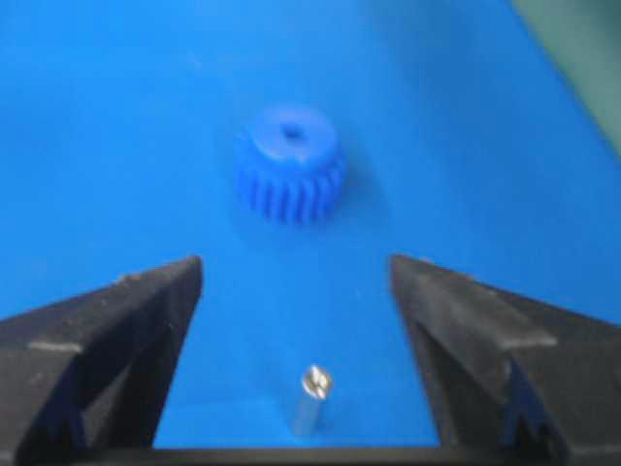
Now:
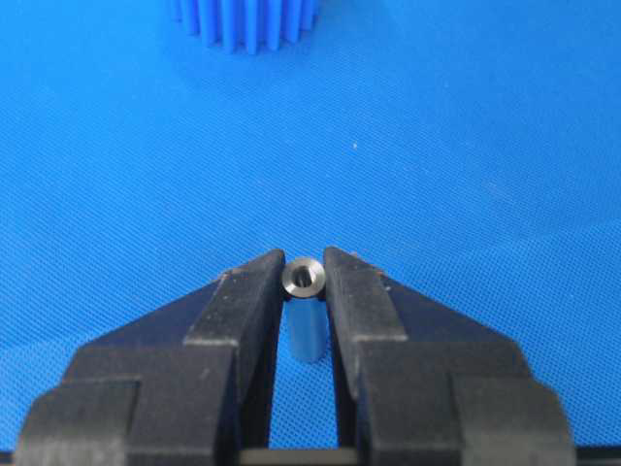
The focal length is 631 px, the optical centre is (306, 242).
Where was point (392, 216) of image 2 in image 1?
[382, 348]
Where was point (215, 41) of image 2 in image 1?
[266, 214]
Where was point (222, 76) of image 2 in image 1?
[268, 238]
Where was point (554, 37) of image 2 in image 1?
[509, 224]
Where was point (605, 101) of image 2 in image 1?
[543, 275]
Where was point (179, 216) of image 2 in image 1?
[233, 337]
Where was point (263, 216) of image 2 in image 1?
[291, 342]
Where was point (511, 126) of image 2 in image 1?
hidden
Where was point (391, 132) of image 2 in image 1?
[385, 287]
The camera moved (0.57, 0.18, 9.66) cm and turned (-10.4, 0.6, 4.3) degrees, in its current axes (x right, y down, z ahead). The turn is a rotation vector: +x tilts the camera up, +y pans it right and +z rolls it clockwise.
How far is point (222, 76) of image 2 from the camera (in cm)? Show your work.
In image 1: (268, 238)
Lens distortion: small
Corrected for the turn = (268, 238) rotated by (10.4, -0.6, -4.3) degrees = (256, 125)
Disparity in y = 125 - 76 = 49 px
Pixels from centre = 125 - 242 = -117 px
Depth = (focal length × move down - pixels from centre × move ahead) / disparity = (631 × 0.18 - (-117) × 9.66) / 49 = (113.58 - (-1130.22)) / 49 = 1243.8 / 49 = 25.4 cm
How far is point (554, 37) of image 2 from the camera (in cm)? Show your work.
In image 1: (509, 224)
Lens distortion: small
Corrected for the turn = (509, 224) rotated by (10.4, -0.6, -4.3) degrees = (500, 92)
Disparity in y = 92 - 37 = 55 px
Pixels from centre = 92 - 242 = -150 px
Depth = (focal length × move down - pixels from centre × move ahead) / disparity = (631 × 0.18 - (-150) × 9.66) / 55 = (113.58 - (-1449)) / 55 = 1562.58 / 55 = 28.4 cm
